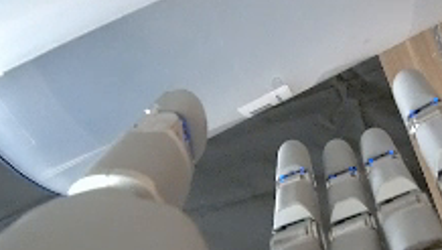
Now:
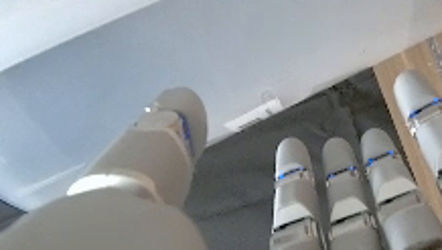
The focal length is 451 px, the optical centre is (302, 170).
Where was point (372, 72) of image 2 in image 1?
[378, 61]
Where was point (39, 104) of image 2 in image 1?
[66, 89]
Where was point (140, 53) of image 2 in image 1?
[159, 42]
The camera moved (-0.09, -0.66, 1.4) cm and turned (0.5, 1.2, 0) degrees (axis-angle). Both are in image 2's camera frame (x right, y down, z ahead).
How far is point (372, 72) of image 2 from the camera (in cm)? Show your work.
Same point in image 1: (378, 61)
Lens distortion: small, but non-square pixels can throw off triangulation
Estimated depth ≈ 63.2 cm
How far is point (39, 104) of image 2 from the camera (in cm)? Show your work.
Same point in image 1: (66, 89)
Lens distortion: small, but non-square pixels can throw off triangulation
Estimated depth ≈ 19.2 cm
